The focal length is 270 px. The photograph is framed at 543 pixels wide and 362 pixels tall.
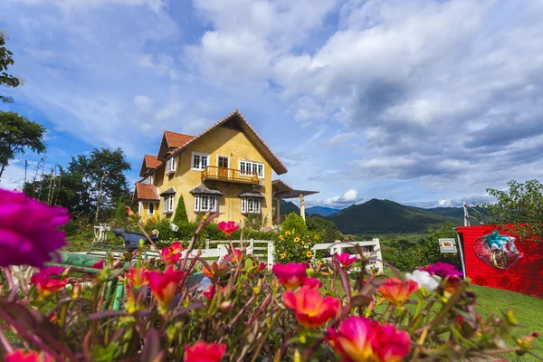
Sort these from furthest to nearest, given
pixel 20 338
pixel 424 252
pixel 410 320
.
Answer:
pixel 424 252, pixel 410 320, pixel 20 338

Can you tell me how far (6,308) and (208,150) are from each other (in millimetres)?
17166

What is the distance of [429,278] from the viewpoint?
25.8 inches

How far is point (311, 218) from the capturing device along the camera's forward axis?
77.4ft

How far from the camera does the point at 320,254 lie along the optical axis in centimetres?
714

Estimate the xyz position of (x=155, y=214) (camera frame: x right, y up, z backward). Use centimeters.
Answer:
(-794, -232, -1858)

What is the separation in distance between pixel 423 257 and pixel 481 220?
119 inches

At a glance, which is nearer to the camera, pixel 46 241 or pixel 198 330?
pixel 46 241

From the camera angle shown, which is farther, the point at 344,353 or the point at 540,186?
the point at 540,186

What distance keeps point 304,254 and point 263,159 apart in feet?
41.1

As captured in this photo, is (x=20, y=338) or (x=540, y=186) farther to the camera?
(x=540, y=186)

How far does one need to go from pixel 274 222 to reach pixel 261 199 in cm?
232

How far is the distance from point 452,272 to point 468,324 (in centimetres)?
12

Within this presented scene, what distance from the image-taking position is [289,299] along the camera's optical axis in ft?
1.70

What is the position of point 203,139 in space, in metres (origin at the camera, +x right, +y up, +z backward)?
(-4.24, 2.56, -16.89)

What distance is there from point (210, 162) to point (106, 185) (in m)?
22.1

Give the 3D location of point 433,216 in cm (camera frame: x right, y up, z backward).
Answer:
(2666, -587, -4462)

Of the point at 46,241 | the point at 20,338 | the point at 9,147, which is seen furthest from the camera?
the point at 9,147

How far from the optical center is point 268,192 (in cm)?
1834

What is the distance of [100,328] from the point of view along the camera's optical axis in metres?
0.59

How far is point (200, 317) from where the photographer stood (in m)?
0.61

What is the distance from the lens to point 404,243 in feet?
42.6

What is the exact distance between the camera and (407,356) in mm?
458
